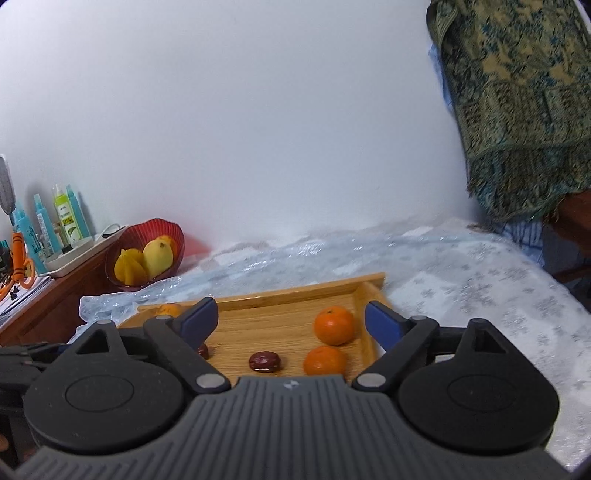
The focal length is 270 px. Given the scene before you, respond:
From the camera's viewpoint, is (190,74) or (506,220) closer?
(506,220)

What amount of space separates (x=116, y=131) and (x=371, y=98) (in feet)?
2.317

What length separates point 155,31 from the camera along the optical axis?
52.7 cm

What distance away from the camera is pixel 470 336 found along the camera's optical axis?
7.1cm

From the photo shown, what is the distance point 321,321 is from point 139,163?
27.05 inches

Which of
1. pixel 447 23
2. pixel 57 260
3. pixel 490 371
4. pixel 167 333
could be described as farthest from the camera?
pixel 57 260

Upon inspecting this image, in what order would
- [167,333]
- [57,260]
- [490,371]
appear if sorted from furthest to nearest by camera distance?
[57,260]
[167,333]
[490,371]

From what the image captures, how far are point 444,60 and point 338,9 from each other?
26.9 cm

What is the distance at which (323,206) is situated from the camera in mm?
662

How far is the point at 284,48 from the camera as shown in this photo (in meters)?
0.529

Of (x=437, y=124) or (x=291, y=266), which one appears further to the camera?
(x=437, y=124)

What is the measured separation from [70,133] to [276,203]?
2.542ft

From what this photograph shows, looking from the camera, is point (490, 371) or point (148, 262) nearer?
point (490, 371)

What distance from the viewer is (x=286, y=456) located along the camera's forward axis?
0.117ft

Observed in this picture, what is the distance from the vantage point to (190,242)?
2.451 feet

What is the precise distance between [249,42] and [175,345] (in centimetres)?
67.7

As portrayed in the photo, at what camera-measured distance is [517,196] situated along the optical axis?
0.434 metres

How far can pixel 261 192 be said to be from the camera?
26.33 inches

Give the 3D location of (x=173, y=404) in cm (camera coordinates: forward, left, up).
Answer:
(4.6, 2.5, -3.6)

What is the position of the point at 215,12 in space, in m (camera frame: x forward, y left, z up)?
(0.502, 0.196, 0.562)

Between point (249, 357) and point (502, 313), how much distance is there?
0.286 meters

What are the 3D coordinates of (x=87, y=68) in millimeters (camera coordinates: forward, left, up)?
(575, 665, 541)

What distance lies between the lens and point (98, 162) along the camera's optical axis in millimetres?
692
